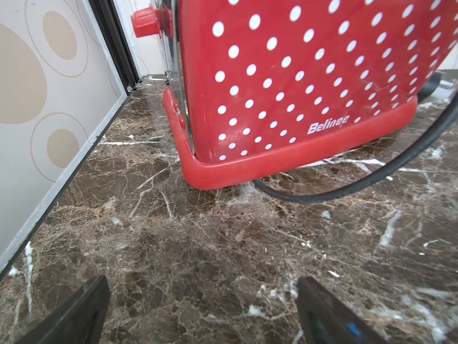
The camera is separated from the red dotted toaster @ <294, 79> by 13.7 cm.
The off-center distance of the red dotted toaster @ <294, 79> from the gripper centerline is 6.5 cm right.
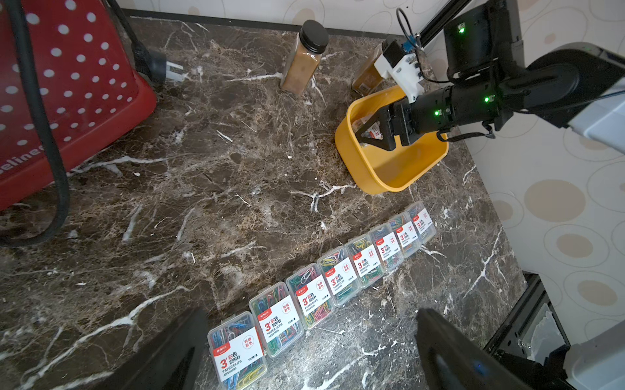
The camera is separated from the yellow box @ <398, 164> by 46.7 cm.
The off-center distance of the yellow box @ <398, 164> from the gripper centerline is 18.9 cm right.
